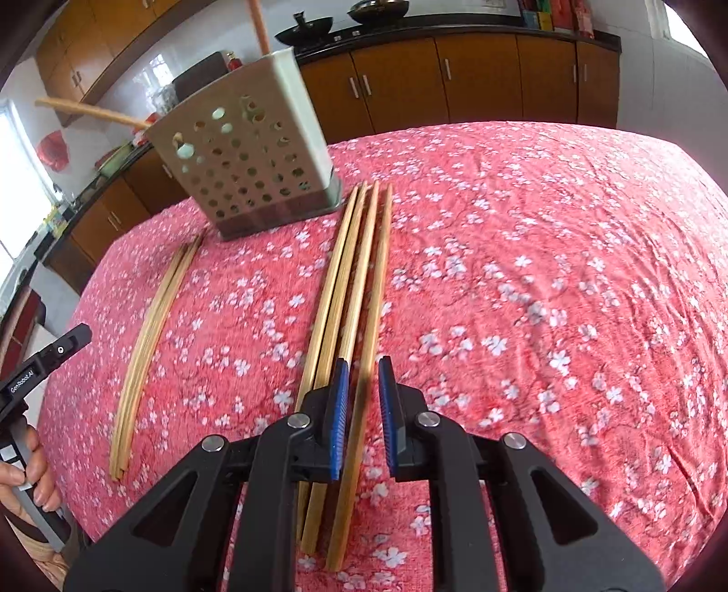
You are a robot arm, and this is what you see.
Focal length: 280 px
The camera sees the point at (560, 411) at a depth of 9.7 centimeters.
The camera sees the point at (487, 196) at a depth of 19.5 centimeters.
From the lens, the point at (235, 429) is about 13.3 centimeters away.
